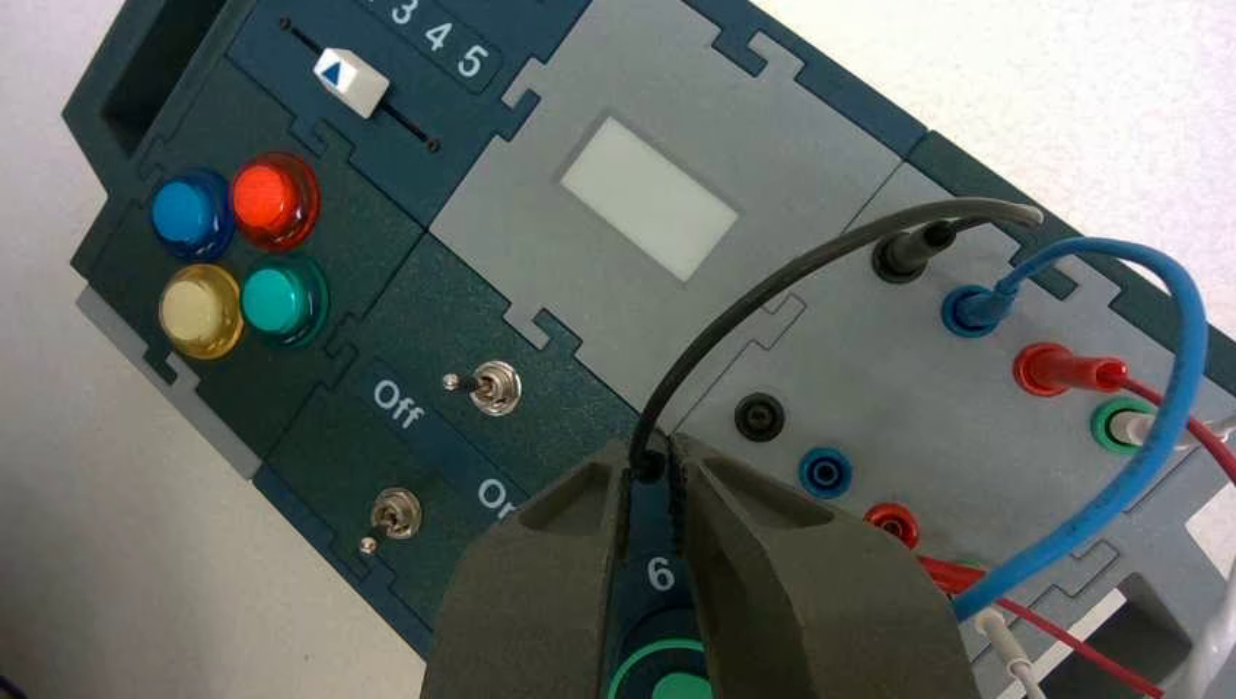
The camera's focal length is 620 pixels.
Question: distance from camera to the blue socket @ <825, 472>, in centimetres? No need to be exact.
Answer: about 17 cm

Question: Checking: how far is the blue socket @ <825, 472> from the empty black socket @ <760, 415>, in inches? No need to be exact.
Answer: about 1 in

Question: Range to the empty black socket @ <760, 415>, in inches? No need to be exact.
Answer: about 7 in

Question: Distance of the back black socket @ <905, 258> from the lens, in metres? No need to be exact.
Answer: about 0.15 m

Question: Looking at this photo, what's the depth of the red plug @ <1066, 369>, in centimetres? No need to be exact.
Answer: about 14 cm

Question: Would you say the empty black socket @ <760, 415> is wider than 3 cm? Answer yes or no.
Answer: no

